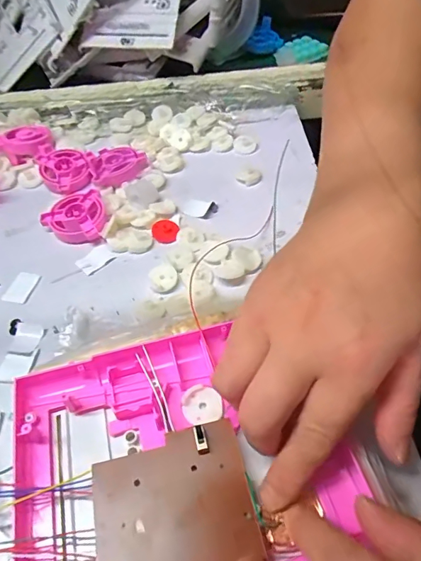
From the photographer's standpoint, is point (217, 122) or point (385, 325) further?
point (217, 122)

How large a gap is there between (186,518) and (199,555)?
16 mm

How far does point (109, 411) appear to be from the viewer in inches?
9.57

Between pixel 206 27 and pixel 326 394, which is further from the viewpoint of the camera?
pixel 206 27

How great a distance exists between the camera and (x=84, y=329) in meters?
0.30

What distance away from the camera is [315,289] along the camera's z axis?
19.0 cm

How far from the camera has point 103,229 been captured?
36.9 cm

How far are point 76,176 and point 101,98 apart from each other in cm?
13.0

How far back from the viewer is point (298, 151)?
42.6cm

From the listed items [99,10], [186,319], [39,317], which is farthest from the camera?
[99,10]

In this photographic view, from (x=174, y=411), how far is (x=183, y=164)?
0.27 metres

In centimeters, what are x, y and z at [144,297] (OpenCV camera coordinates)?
(-5.1, 1.3, 32.7)

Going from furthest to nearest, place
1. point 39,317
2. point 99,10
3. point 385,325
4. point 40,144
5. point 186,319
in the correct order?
1. point 99,10
2. point 40,144
3. point 39,317
4. point 186,319
5. point 385,325

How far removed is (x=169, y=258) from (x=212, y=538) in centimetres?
20.4

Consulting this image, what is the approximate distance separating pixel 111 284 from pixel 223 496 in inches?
7.41

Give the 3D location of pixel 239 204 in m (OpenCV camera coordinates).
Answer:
(0.026, -0.069, 0.387)

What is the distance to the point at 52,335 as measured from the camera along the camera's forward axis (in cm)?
31.2

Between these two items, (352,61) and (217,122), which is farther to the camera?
(217,122)

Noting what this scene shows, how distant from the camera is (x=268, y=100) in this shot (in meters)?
0.48

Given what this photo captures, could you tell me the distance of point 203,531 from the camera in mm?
193

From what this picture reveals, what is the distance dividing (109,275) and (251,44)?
37.0 cm

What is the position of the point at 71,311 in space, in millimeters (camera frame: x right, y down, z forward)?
(-100, 22, 311)

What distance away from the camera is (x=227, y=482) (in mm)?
204
